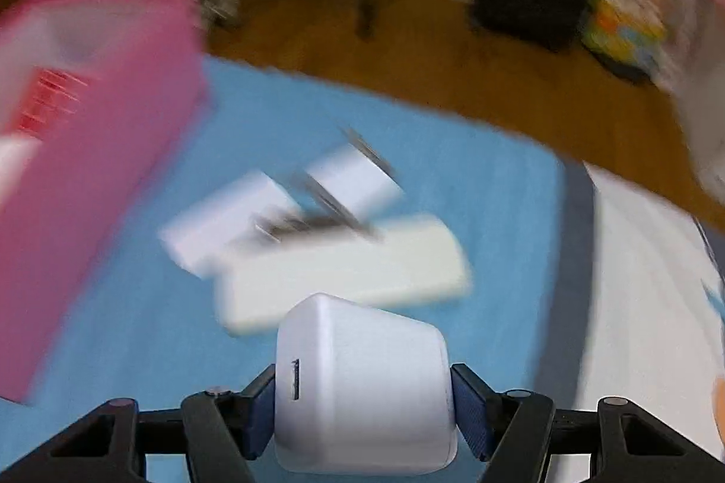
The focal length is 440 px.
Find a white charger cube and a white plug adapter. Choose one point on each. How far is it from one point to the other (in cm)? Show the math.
White charger cube: at (363, 385), depth ≈ 11.8 cm
White plug adapter: at (354, 177), depth ≈ 30.8 cm
Difference in the image plane ≈ 10.1 cm
Depth difference = 30.8 − 11.8 = 19.0 cm
Total distance = √(difference in the image plane² + depth difference²) = √(10.1² + 19.0²) = 21.5 cm
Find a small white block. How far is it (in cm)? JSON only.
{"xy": [230, 225], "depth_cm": 28.1}
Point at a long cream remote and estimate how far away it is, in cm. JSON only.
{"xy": [347, 272], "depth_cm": 25.9}
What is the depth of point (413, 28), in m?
1.220
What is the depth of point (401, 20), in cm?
123.7
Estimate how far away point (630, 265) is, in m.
0.274
